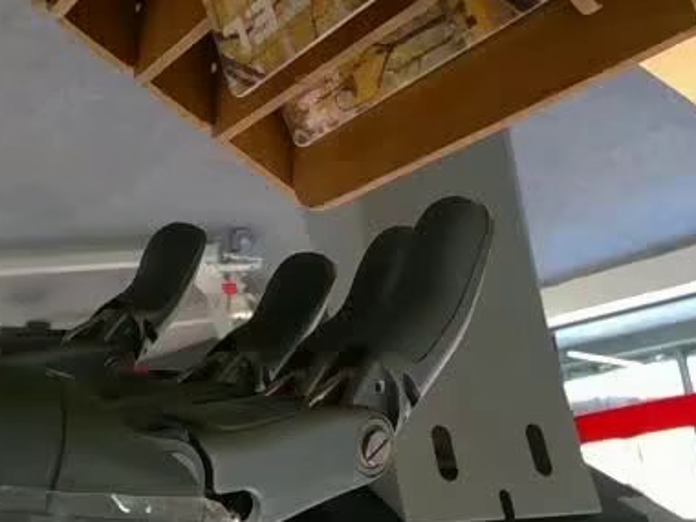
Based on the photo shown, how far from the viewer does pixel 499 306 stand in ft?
2.55

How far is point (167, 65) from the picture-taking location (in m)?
0.18

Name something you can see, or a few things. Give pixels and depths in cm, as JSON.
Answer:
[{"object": "holder", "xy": [488, 77], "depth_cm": 16.9}]

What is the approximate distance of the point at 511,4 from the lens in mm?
162

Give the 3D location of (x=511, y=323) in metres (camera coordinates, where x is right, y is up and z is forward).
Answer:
(0.157, -0.059, 0.778)

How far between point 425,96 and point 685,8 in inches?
2.33

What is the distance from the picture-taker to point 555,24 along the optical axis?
0.16m

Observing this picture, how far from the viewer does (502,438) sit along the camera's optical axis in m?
0.73

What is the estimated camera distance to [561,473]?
0.73 meters

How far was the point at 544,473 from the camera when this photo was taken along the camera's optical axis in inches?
28.59

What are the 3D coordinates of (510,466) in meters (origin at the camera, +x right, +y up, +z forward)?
(0.142, -0.181, 0.718)

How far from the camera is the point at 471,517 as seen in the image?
2.223ft
